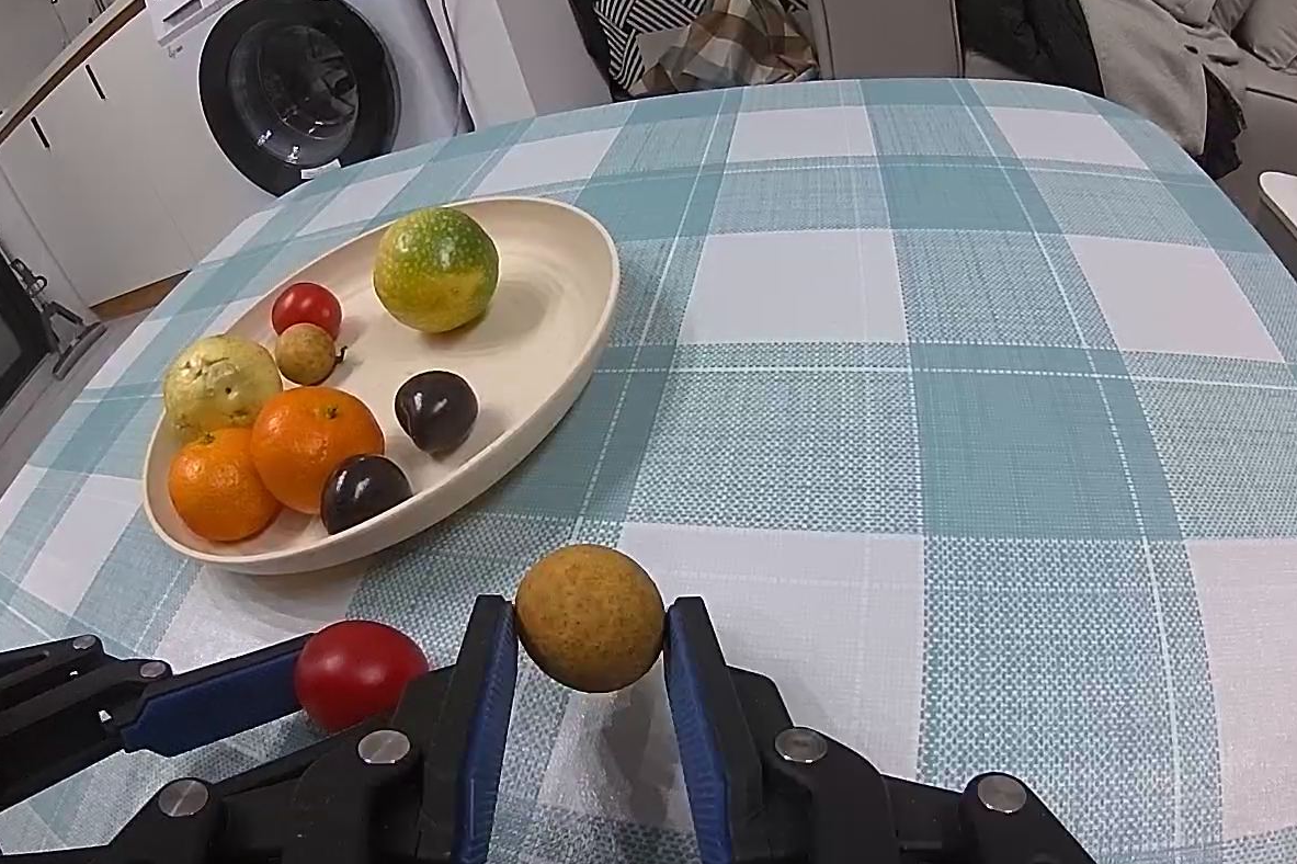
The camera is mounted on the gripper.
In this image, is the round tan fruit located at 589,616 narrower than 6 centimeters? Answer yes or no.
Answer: Yes.
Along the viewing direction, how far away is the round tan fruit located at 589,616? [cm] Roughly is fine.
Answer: Approx. 11 centimeters.
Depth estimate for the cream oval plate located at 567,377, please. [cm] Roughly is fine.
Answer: Approx. 18 centimeters.
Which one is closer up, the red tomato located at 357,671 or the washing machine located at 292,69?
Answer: The red tomato.
